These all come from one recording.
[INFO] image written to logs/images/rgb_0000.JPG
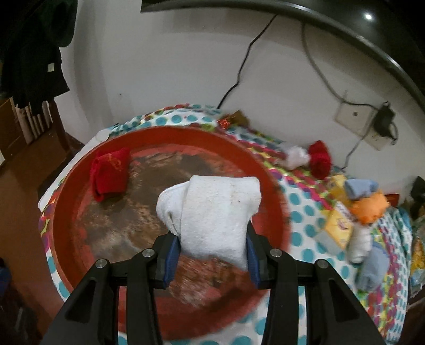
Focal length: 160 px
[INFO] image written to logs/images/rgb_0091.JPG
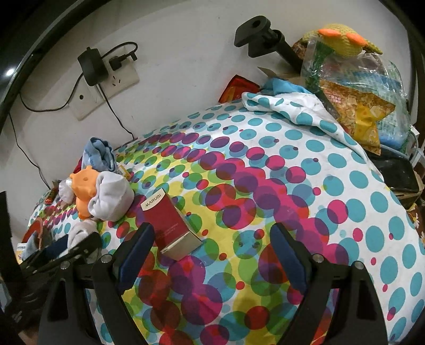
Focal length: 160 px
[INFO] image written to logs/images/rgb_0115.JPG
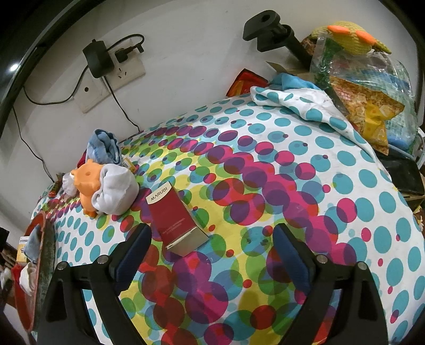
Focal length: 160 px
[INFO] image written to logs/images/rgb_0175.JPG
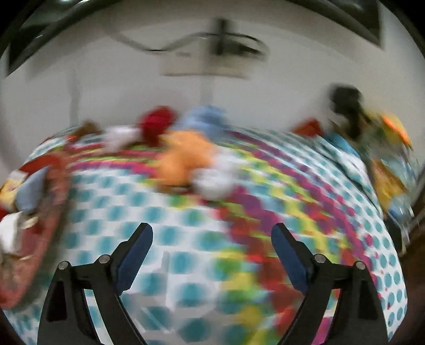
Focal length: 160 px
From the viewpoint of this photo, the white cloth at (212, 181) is 17.3 cm away.
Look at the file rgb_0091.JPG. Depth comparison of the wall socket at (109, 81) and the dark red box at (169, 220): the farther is the wall socket.
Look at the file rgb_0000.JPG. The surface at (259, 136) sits 39.3 cm from the camera.
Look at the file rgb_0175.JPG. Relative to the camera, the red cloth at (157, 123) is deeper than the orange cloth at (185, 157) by 8.4 cm.
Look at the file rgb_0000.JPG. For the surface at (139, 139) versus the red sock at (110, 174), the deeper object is the surface at (139, 139).
